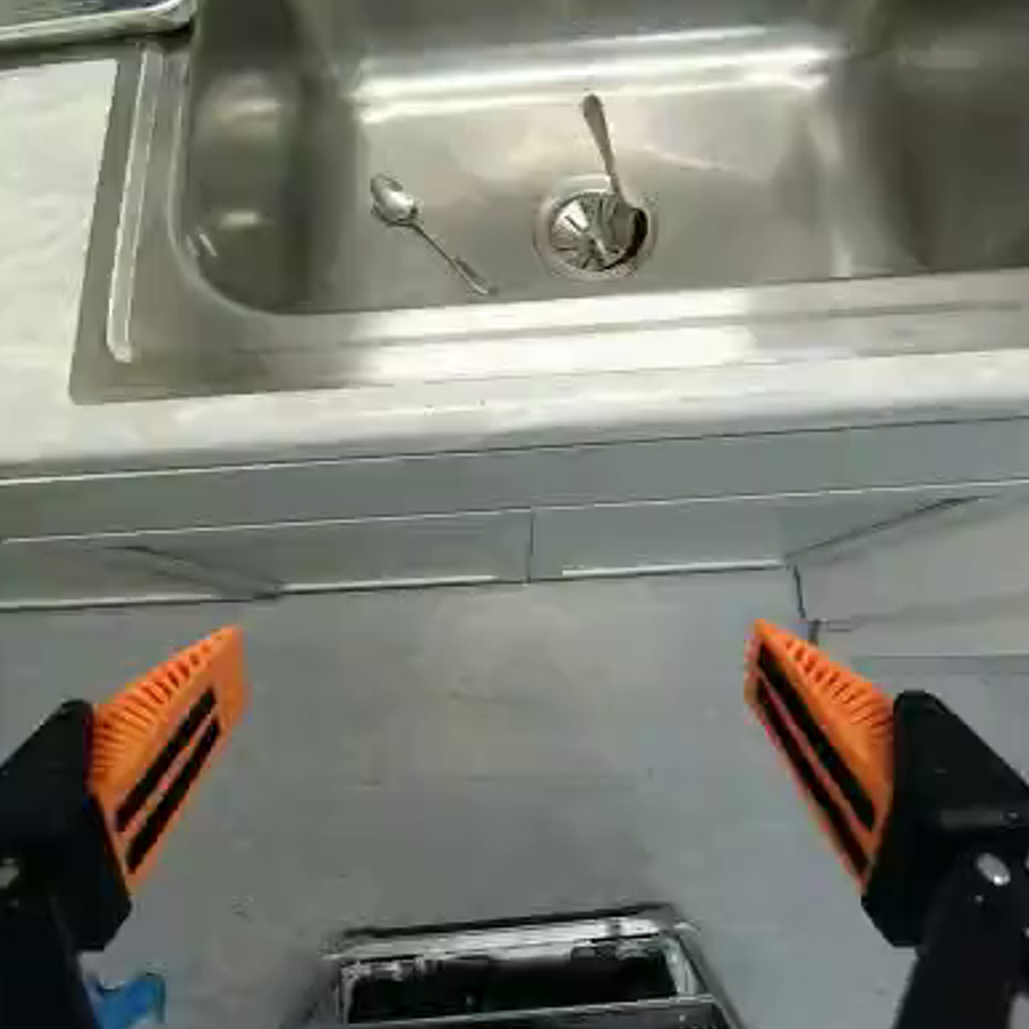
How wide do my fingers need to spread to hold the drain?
around 0.110m
